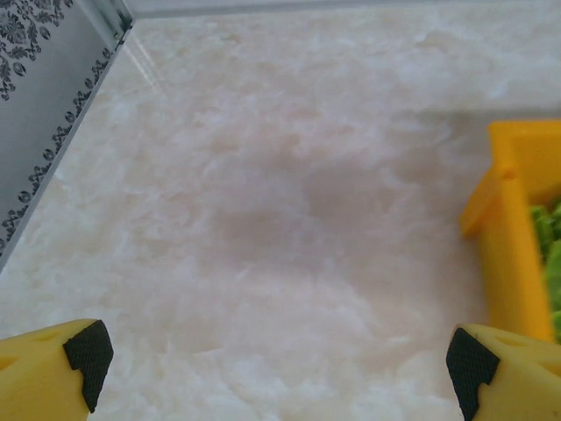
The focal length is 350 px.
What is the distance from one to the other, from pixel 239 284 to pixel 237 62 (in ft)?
0.804

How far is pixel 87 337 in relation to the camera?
0.278ft

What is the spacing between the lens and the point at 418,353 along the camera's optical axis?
0.716 ft

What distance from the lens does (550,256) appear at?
203mm

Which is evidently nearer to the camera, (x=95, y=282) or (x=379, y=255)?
(x=379, y=255)

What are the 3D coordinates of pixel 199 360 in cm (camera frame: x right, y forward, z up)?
(-5.3, 24.4, -10.4)

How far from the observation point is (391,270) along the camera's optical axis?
244mm

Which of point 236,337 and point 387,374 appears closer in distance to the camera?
point 387,374

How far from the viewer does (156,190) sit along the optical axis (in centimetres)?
31.8

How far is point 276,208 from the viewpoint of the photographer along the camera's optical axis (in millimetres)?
285

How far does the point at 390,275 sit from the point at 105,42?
0.487m

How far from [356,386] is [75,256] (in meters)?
0.255

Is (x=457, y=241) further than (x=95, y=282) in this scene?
No

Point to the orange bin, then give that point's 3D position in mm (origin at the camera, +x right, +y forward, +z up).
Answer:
[508, 237], at (113, 165, -11)

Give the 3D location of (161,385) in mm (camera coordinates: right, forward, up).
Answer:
(-80, 241, -121)

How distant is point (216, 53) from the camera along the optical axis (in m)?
0.388

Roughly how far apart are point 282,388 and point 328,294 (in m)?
0.069

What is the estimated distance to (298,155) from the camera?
0.304 meters
